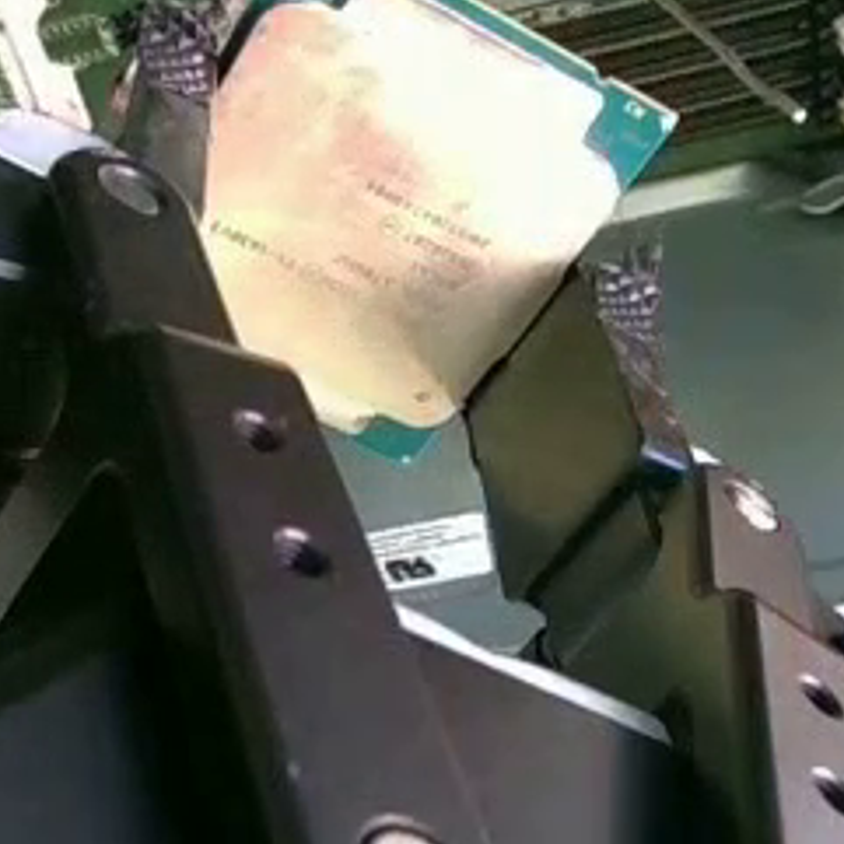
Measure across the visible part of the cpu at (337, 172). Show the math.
True size: about 4.0 cm
Opposite edges: (211, 100), (548, 294)
Apparent size = sqrt((548 - 211)^2 + (294 - 100)^2) = 389 px
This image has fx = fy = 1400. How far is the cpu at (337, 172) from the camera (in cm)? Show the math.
Depth = focal length * true size / apparent size = 1400 * 4.0 / 389 = 14.4 cm
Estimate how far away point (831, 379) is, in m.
0.274
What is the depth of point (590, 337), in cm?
14.1
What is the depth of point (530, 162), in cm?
13.9
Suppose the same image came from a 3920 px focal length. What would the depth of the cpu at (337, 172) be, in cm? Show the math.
Depth = focal length * true size / apparent size = 3920 * 4.0 / 389 = 40.3 cm
